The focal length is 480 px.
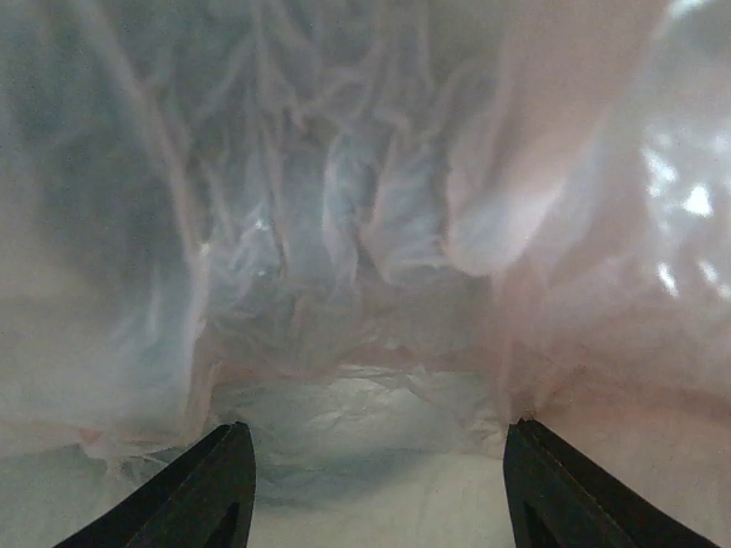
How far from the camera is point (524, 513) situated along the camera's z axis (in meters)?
0.083

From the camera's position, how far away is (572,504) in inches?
2.47

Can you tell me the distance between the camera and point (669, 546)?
5.0 cm

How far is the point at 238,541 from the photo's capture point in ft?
0.278

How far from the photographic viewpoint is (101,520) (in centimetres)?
5.8

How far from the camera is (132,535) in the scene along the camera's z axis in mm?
55

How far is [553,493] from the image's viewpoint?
6.9 cm

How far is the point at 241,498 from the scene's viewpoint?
0.285 ft

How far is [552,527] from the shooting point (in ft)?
0.232
